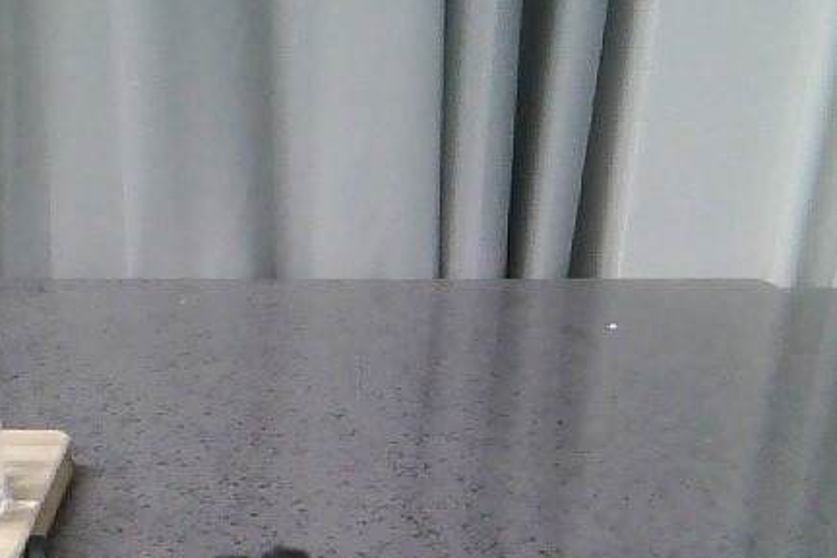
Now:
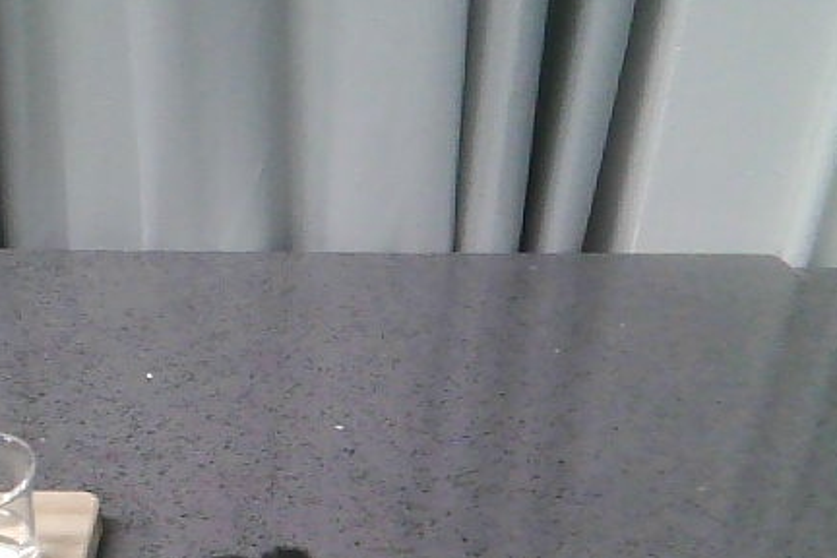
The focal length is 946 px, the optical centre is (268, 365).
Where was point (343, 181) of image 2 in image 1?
[327, 208]
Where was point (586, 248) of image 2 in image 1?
[571, 275]
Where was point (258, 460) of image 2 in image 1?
[241, 423]
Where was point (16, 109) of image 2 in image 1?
[3, 138]
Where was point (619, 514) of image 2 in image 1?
[623, 460]
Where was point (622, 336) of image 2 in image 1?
[614, 335]
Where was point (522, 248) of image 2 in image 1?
[507, 276]
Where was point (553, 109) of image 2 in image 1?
[530, 136]
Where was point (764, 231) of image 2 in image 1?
[747, 256]
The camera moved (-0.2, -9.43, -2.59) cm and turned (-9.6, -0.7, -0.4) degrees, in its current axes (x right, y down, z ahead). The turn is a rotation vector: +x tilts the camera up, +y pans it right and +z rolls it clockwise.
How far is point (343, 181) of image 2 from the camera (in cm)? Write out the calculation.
Match in image 1: (327, 208)
Lens distortion: small
Corrected for the turn = (327, 208) rotated by (9.6, 0.7, 0.4) degrees = (343, 39)
Disparity in y = 39 − 181 = -142 px
Pixels from centre = 39 − 365 = -326 px
Depth = (focal length × move down − pixels from centre × move ahead) ÷ disparity = (946 × (-9.43) − (-326) × (-2.59)) ÷ (-142) = (-8920.78 − 844.34) ÷ (-142) = -9765.12 ÷ (-142) = 68.8 cm
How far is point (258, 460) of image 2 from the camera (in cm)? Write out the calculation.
Match in image 1: (241, 423)
Lens distortion: small
Corrected for the turn = (241, 423) rotated by (9.6, 0.7, 0.4) degrees = (253, 264)
Disparity in y = 264 − 460 = -196 px
Pixels from centre = 264 − 365 = -101 px
Depth = (focal length × move down − pixels from centre × move ahead) ÷ disparity = (946 × (-9.43) − (-101) × (-2.59)) ÷ (-196) = (-8920.78 − 261.59) ÷ (-196) = -9182.37 ÷ (-196) = 46.8 cm
